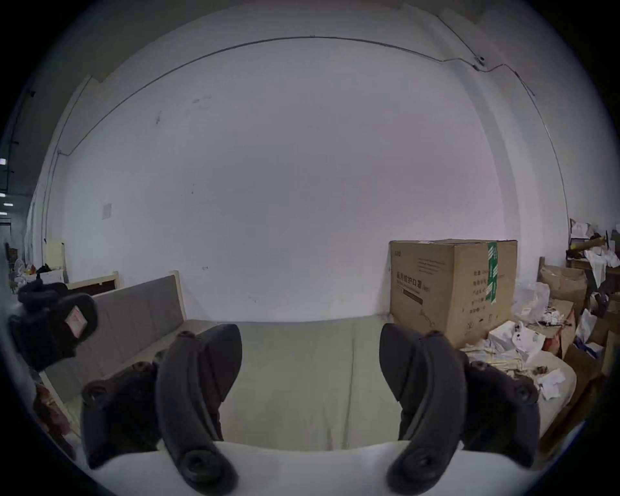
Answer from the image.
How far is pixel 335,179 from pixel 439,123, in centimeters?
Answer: 114.0 centimeters or so.
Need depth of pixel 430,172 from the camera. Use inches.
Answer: 43.6 inches, roughly.
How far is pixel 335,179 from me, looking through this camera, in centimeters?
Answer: I'd say 111.4 centimeters.
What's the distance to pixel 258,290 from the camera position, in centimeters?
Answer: Roughly 114.5 centimeters from the viewpoint.
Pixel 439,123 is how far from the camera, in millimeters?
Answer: About 1066 millimeters from the camera.
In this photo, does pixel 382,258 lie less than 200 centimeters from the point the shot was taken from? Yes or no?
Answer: Yes
